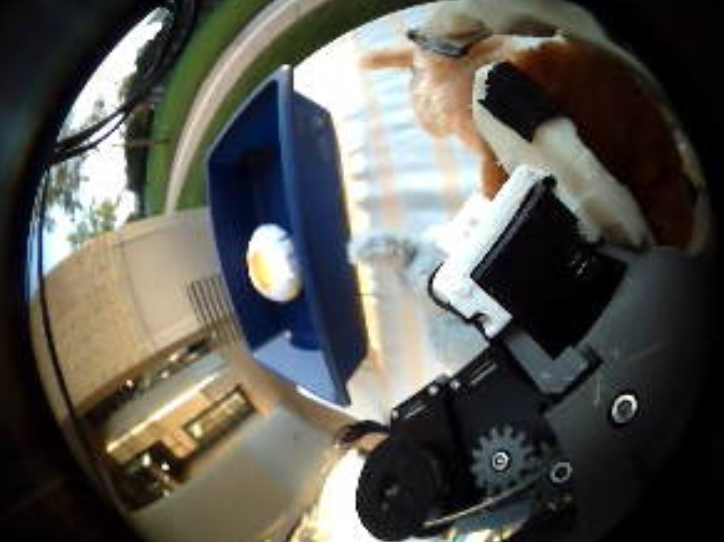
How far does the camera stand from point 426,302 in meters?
0.135

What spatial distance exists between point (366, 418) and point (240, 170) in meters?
0.579

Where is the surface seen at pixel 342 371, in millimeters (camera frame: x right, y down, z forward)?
(-24, 114, 198)

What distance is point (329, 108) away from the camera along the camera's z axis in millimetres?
205

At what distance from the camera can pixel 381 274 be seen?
0.766ft

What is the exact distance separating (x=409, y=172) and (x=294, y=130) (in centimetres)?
12.2

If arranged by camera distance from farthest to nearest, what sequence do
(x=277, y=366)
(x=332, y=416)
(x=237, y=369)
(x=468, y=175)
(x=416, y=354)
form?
(x=237, y=369) > (x=332, y=416) > (x=277, y=366) > (x=416, y=354) > (x=468, y=175)

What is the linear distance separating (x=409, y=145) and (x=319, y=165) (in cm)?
9.7

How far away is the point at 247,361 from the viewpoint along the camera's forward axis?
3.405m

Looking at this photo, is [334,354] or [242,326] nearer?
[334,354]

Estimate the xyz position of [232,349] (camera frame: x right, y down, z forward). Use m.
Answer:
(-3.092, 1.825, 3.749)

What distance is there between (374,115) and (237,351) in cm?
482.8

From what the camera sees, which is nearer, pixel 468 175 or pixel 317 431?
pixel 468 175

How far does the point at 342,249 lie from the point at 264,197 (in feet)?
0.666

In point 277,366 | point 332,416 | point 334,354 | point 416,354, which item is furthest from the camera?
point 332,416

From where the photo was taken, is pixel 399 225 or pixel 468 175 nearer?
pixel 468 175

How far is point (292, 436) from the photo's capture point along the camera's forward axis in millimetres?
2738

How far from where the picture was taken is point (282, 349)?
327mm

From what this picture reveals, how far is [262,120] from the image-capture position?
19.4 centimetres

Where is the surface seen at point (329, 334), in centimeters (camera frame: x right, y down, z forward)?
(-3.3, 6.3, 18.1)

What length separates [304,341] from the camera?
0.343m

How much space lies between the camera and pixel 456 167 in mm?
157

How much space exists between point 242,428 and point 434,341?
237.63 inches
